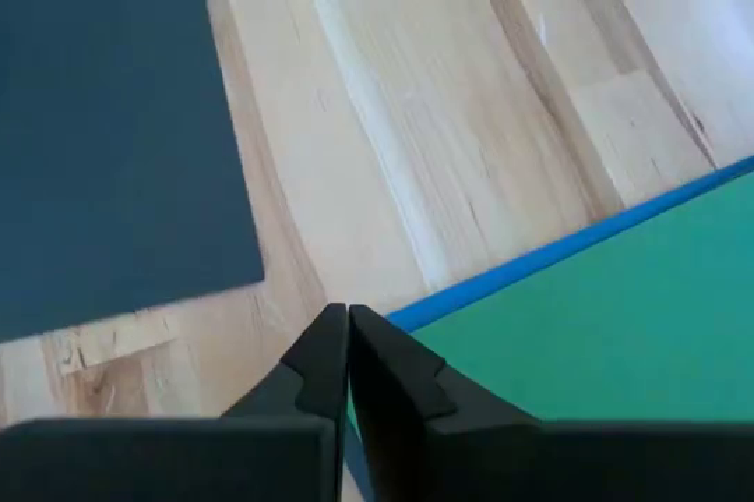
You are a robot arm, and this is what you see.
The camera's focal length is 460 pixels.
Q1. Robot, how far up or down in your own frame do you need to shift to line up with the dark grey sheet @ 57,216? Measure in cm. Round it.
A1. 1 up

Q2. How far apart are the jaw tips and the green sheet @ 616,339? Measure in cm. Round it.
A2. 12

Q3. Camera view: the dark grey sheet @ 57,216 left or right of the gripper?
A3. left

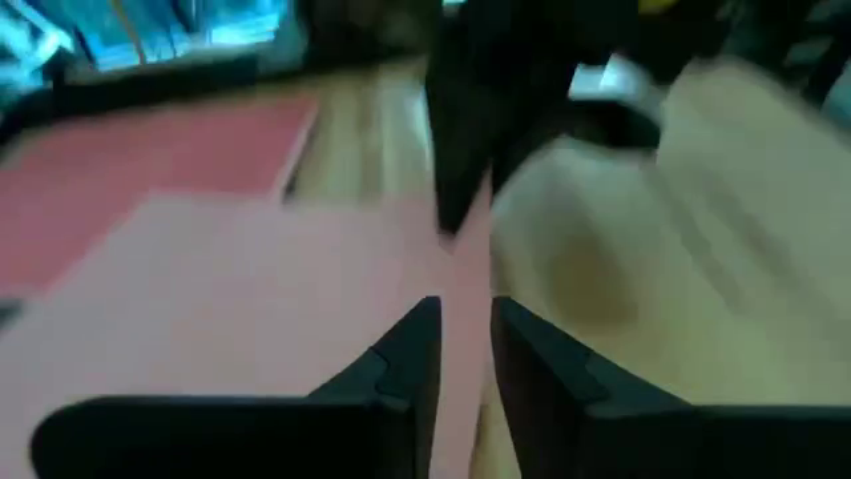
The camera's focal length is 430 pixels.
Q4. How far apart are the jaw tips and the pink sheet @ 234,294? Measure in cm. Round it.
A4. 22

